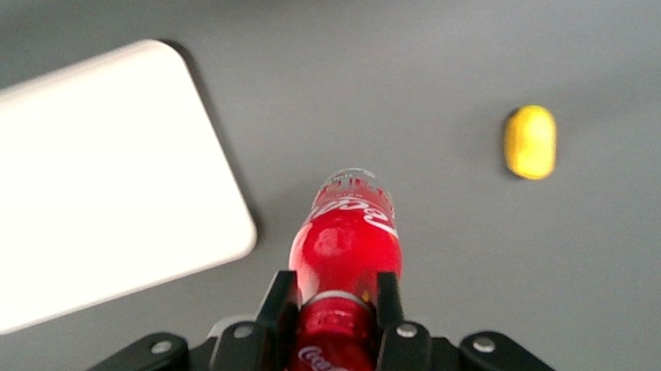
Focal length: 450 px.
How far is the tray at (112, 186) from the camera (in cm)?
52.6
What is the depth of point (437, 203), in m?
0.526
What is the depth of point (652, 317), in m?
0.573
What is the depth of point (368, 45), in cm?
48.1
